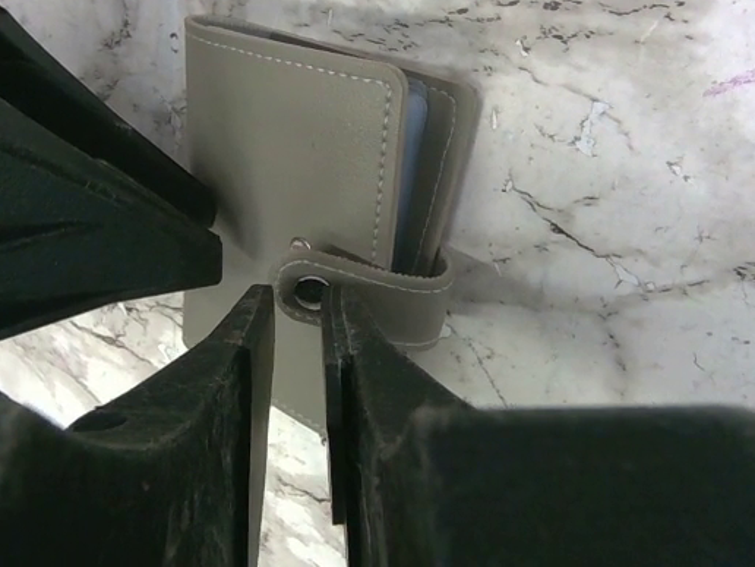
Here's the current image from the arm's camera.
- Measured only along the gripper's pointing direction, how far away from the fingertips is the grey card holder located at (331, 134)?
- 2.5 cm
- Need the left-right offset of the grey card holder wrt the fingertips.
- right 0.8 cm
